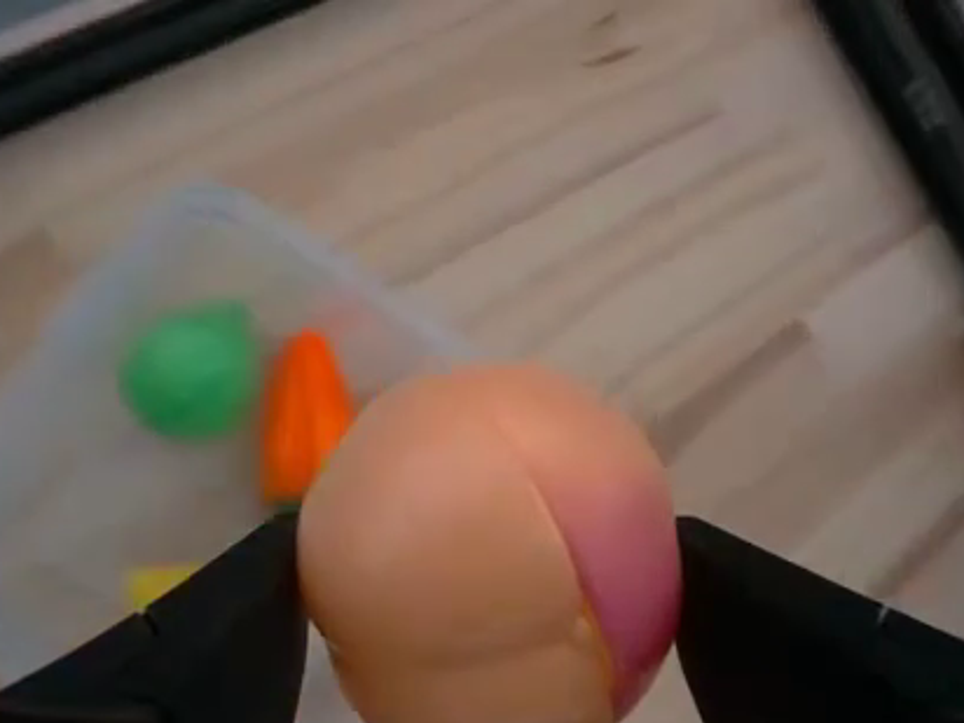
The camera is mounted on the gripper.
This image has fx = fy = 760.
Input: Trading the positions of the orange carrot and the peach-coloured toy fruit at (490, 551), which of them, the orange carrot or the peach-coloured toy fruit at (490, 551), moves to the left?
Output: the peach-coloured toy fruit
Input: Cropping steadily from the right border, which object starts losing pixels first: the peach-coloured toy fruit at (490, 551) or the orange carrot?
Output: the peach-coloured toy fruit
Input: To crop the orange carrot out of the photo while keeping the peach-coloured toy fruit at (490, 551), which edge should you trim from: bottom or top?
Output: top
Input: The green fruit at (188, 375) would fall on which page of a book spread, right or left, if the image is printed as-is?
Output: left
